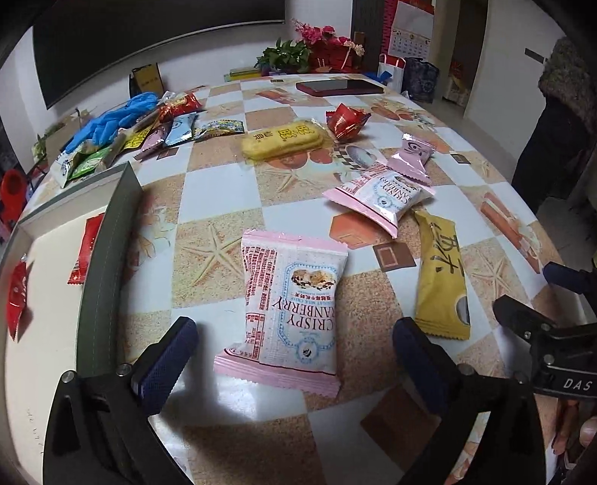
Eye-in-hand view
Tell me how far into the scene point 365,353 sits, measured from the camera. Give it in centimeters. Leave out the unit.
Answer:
10.2
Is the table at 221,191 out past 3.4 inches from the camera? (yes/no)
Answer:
yes
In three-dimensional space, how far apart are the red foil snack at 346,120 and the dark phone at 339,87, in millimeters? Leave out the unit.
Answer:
198
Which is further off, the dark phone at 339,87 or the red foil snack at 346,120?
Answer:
dark phone
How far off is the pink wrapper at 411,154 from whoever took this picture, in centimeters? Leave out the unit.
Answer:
17.9
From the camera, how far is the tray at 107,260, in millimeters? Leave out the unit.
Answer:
101
